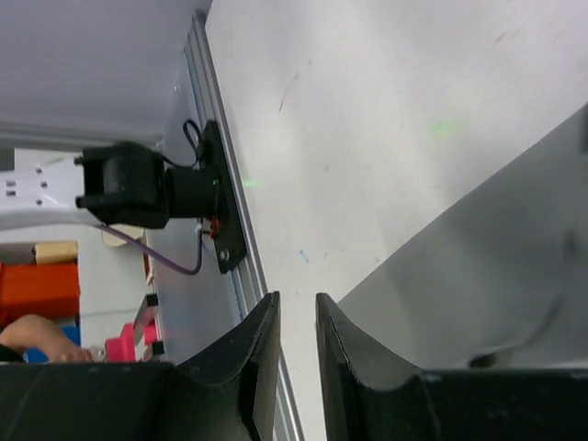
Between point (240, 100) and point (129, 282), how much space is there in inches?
76.64

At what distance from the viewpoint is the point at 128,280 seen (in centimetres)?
207.5

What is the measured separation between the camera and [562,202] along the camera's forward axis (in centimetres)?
14.9

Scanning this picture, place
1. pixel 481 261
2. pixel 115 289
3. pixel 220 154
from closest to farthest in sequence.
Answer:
pixel 481 261, pixel 220 154, pixel 115 289

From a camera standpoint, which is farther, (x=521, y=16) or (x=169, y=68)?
(x=169, y=68)

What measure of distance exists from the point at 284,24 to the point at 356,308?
10.46 inches

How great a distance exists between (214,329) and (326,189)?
0.315 metres

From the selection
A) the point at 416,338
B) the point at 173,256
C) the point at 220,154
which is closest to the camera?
the point at 416,338

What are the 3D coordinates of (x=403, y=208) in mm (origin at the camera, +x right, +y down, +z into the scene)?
(63, -11, 222)

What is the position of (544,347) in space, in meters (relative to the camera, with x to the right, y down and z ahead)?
(0.106, 0.053, 0.156)

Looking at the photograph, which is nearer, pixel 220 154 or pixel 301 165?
pixel 301 165

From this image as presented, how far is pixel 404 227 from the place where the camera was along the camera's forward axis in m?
0.221

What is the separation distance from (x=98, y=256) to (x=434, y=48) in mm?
2254

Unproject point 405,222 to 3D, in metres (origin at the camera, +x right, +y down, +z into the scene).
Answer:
(0.064, -0.002, 0.221)

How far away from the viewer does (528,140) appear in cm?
15.9

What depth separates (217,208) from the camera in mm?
446

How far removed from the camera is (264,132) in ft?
1.239

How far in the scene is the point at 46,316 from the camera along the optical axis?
195.7cm

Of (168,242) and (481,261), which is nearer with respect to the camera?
(481,261)

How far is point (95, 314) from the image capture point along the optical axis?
1961 mm

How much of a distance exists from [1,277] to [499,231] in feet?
7.705

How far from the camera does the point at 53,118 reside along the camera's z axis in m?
0.654

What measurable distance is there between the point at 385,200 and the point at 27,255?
7.792 ft
